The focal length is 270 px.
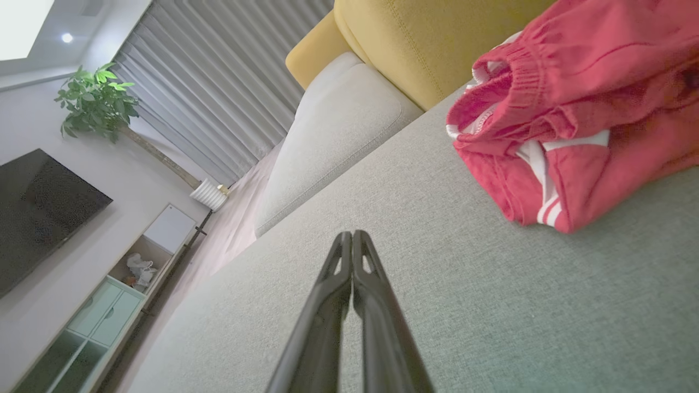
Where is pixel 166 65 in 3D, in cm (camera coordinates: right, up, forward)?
(-228.4, 191.3, 326.9)

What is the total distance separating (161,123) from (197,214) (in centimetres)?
146.8

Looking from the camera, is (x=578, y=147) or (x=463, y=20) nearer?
(x=578, y=147)

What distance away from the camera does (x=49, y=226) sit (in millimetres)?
2016

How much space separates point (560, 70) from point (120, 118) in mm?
4008

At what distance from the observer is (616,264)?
0.14m

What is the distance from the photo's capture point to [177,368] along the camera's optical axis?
394mm

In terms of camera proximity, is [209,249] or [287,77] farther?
[287,77]

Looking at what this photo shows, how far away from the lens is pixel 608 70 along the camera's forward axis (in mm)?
134

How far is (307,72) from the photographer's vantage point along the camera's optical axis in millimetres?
2643

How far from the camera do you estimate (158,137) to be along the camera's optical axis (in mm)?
3598

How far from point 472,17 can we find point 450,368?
532mm

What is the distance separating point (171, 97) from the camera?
3480mm

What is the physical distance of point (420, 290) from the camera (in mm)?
207

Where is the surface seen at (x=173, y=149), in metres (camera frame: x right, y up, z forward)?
(-2.467, 0.951, 3.712)

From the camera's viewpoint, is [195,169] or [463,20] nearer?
[463,20]

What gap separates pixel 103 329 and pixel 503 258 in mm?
2552
